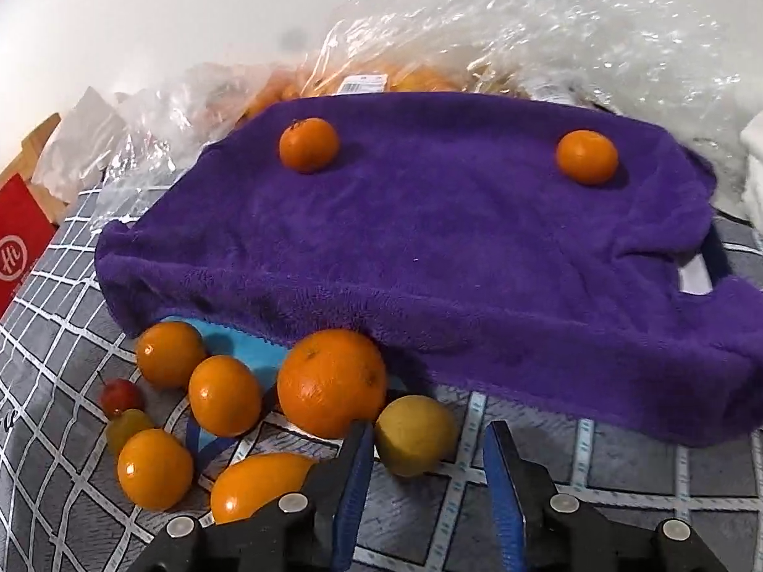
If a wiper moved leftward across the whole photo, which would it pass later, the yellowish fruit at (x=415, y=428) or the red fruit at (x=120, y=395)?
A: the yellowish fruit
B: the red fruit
B
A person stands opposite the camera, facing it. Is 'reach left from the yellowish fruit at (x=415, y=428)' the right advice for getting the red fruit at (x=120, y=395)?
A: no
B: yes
A
